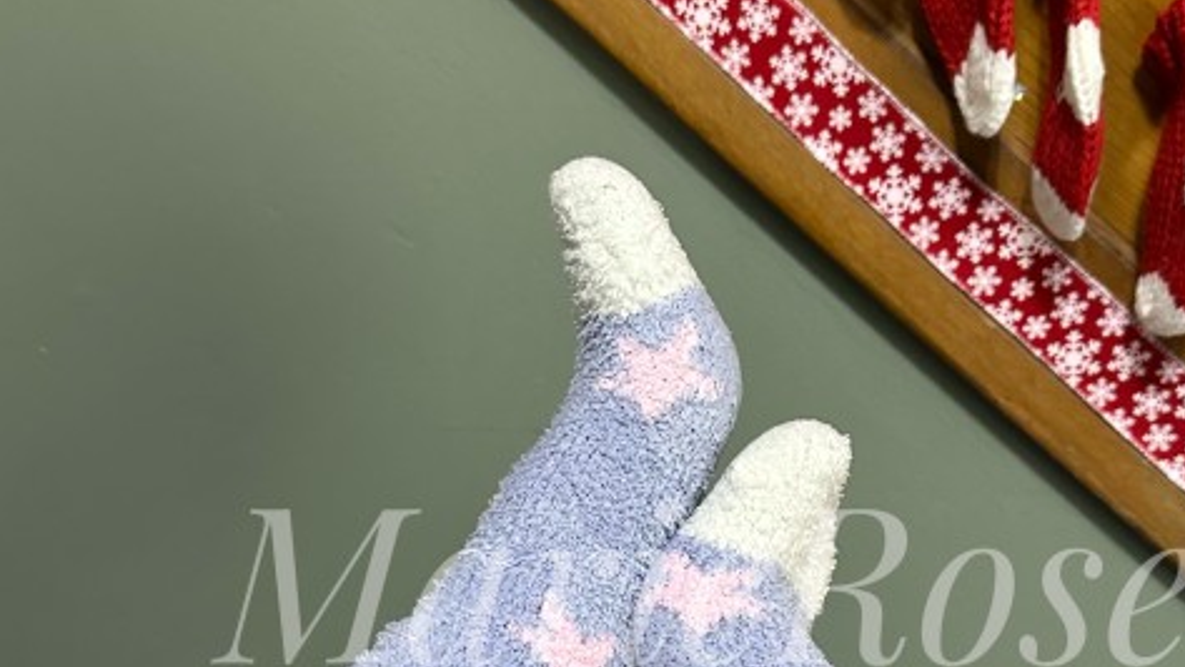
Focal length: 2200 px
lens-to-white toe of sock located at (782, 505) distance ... 748 millimeters.
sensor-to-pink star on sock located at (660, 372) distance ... 750 millimeters.
